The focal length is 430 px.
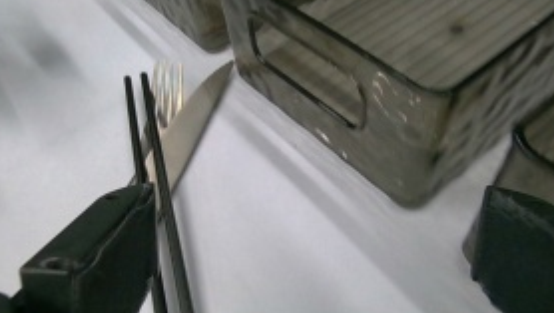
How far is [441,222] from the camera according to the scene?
0.659 feet

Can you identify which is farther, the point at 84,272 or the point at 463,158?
the point at 463,158

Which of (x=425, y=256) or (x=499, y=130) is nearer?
(x=425, y=256)

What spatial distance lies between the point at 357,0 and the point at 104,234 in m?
0.297

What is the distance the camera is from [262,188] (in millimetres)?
227

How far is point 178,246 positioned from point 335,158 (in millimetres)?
93

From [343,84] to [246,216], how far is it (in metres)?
0.102

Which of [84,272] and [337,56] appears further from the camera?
[337,56]

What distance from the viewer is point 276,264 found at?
0.650 ft

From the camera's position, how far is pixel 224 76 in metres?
0.282

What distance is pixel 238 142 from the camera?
250 millimetres

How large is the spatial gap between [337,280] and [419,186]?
0.182ft

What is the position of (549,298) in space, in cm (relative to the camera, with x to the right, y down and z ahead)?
(4.7, 2.4, 7.3)

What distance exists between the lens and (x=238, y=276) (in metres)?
0.197

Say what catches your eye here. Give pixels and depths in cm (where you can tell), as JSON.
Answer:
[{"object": "chopsticks", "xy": [164, 226]}, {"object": "fork tines", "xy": [168, 86], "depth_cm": 29.0}]

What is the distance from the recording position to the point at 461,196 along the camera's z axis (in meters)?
0.209

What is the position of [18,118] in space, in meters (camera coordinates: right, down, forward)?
(-0.175, -0.026, 0.291)

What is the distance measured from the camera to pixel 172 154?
24.2 centimetres
